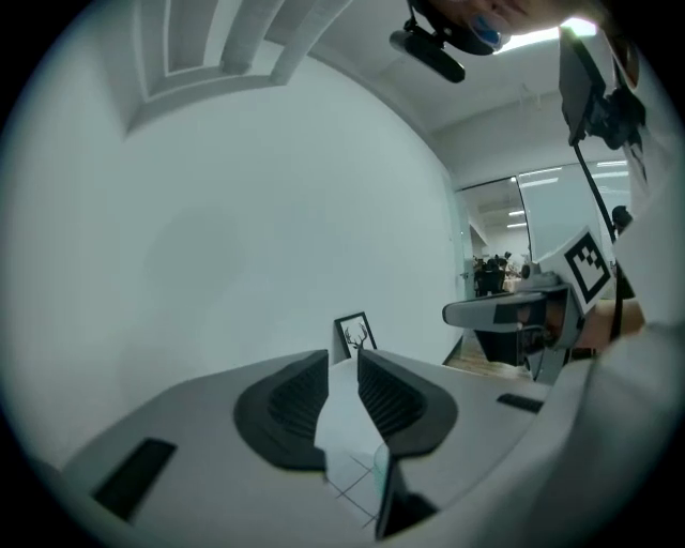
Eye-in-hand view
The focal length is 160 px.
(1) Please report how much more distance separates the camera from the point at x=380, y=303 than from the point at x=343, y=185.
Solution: Roughly 9.5 cm farther from the camera.
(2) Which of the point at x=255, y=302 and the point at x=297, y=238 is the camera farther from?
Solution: Looks like the point at x=297, y=238.
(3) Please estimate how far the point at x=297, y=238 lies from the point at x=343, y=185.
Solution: Straight line: 31.7 cm.
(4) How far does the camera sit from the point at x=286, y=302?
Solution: It's 47.1 cm away.
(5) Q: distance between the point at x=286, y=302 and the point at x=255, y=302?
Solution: It comes to 9.2 cm.
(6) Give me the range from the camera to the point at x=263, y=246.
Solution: Approximately 43.7 cm.
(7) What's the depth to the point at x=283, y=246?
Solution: Looks like 47.3 cm.
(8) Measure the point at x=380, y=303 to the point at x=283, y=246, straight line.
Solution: approx 48.5 cm
